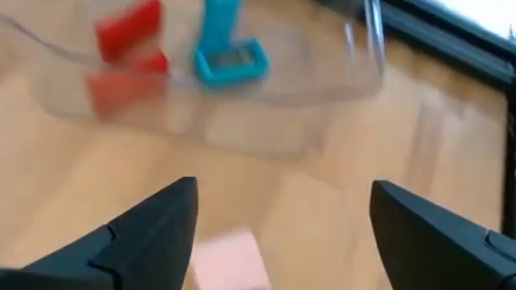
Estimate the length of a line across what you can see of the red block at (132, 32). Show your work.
Real size ~ 3.1 cm
Opposite edges: (122, 12), (138, 44)
Apparent size = sqrt((138 - 122)**2 + (44 - 12)**2) = 36 px
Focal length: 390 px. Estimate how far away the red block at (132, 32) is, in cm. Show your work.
Depth = focal length * real size / apparent size = 390 * 3.1 / 36 = 33.6 cm
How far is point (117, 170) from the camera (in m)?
0.291
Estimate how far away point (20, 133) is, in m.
0.290
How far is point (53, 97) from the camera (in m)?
0.312
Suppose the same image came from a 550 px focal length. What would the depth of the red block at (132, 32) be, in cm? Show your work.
Depth = focal length * real size / apparent size = 550 * 3.1 / 36 = 47.4 cm
